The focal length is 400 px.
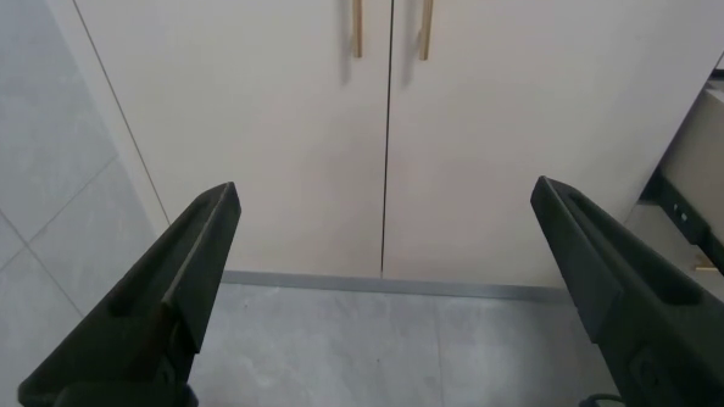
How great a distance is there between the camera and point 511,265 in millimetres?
765

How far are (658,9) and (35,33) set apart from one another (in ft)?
2.436

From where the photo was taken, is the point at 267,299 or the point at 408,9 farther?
the point at 267,299

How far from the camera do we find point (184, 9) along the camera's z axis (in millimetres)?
489

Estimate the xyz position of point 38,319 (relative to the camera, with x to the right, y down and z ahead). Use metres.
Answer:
(-0.418, 0.150, 0.499)

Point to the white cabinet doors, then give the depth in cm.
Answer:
(380, 107), 56.3 cm

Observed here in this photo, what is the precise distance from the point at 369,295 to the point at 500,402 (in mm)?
342

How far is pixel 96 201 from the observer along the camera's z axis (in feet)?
1.960

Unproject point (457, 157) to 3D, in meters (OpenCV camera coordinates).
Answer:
(0.145, -0.070, 0.611)

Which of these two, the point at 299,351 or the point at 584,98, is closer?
the point at 584,98

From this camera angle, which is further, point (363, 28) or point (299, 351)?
point (299, 351)

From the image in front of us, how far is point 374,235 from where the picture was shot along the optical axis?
0.734 metres

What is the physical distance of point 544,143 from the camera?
584 mm

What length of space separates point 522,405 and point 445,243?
13.23 inches

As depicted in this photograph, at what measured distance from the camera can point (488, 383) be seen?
764 millimetres

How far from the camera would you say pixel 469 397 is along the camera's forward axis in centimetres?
74.3

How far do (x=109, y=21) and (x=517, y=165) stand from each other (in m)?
0.598

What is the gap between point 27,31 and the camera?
1.545 ft
